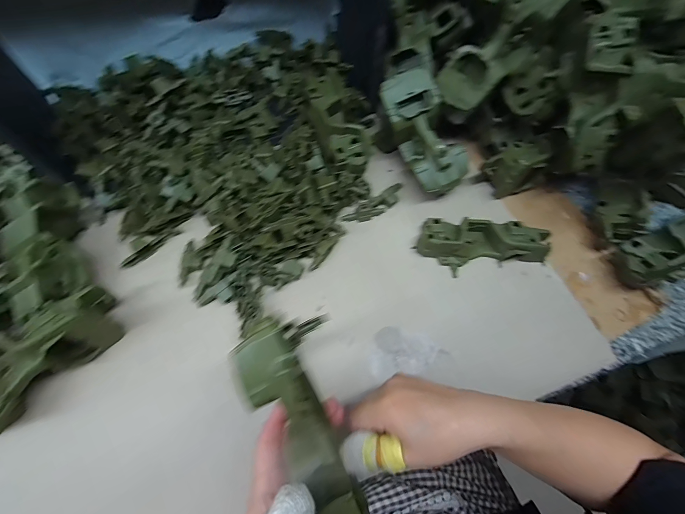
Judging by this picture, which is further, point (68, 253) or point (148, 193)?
point (148, 193)

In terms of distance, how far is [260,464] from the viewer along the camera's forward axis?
242mm

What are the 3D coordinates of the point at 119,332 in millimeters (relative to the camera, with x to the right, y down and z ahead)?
(-273, 93, 367)

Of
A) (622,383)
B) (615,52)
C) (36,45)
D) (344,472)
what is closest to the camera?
(344,472)

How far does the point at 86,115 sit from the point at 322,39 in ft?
1.36

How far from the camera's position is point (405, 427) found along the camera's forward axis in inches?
9.45

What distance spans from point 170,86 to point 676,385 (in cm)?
129.7

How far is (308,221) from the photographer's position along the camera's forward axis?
15.91 inches

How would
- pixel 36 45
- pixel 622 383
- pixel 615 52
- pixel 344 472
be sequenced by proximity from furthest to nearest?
pixel 622 383 → pixel 36 45 → pixel 615 52 → pixel 344 472

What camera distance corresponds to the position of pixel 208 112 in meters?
0.48

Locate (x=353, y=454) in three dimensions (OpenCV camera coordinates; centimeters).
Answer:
(0.9, 16.5, 25.0)

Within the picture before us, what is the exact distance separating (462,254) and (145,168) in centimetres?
47.1

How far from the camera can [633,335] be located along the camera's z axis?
1.298ft

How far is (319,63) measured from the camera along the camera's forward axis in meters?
0.54

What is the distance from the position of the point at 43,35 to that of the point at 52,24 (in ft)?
0.07

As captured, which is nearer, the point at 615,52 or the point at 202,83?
the point at 615,52

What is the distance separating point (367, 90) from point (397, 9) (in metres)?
0.12

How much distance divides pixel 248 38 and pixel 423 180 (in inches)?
15.50

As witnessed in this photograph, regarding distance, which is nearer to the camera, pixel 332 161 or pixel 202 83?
pixel 332 161

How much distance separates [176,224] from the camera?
439mm

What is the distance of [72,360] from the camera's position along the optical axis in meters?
0.35

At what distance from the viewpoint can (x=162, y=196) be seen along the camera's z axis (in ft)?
1.39

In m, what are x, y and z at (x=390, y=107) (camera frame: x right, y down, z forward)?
(0.068, -0.213, 0.428)
